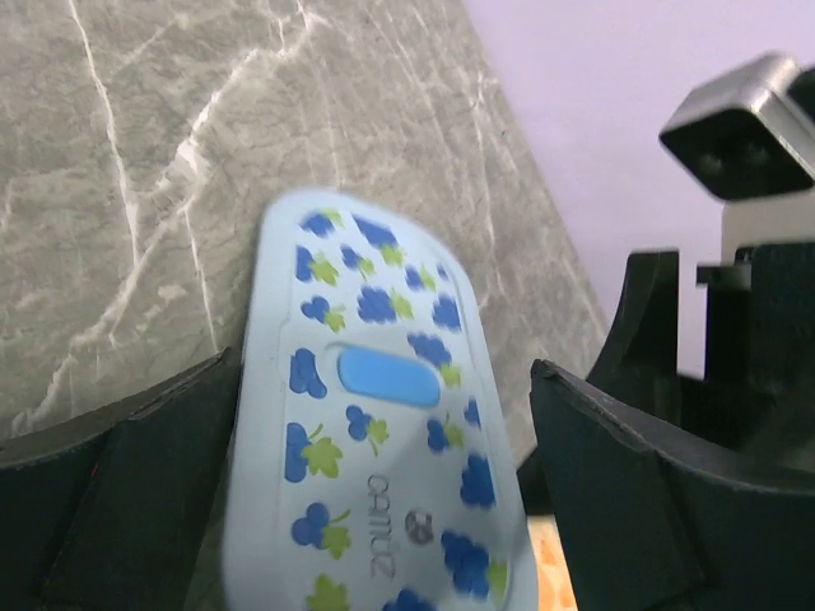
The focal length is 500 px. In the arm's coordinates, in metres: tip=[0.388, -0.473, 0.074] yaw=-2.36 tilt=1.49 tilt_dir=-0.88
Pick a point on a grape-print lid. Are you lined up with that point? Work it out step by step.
Grape-print lid: pixel (375, 497)
Going straight down, the gripper lands at: (343, 384)
Error right in the picture ≈ 0.010 m
Error up in the picture ≈ -0.034 m
Picture right, in the arm's axes = (cos(yaw), sin(yaw)) = (cos(-2.36), sin(-2.36)) = (-0.710, -0.704)
Picture up, in the arm's axes = (-sin(yaw), cos(yaw)) = (0.704, -0.710)
Move = error right × picture right + error up × picture up = 0.010 × (-0.710, -0.704) + (-0.034) × (0.704, -0.710) = (-0.031, 0.017) m
Goal = tip + move = (0.388, -0.473) + (-0.031, 0.017) = (0.357, -0.456) m
Length of the move = √((-0.031)² + 0.017²) = 0.035 m
Lined up (within 0.02 m)? 0.035 ≥ 0.02, so no
